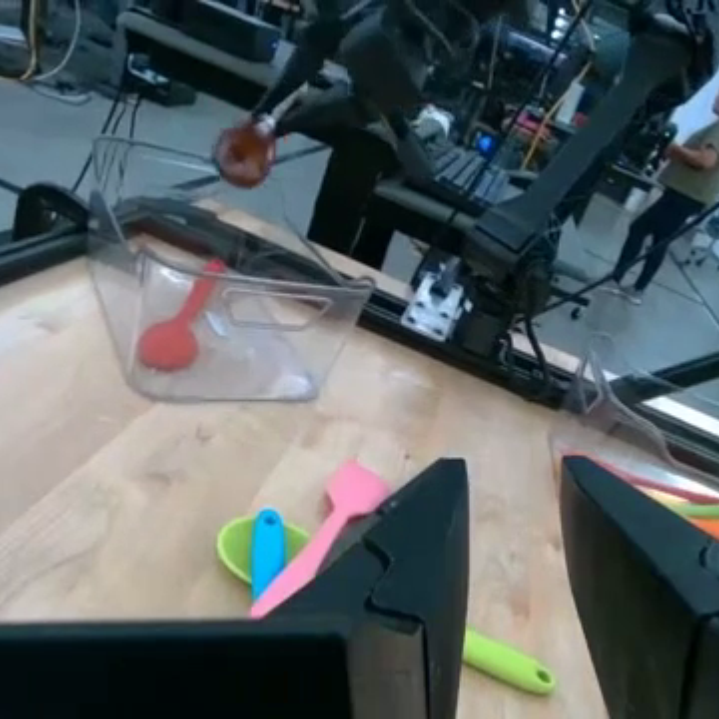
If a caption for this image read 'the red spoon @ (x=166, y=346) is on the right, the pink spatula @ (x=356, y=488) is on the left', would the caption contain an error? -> yes
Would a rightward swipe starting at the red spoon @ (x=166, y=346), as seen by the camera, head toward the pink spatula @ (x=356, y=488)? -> yes
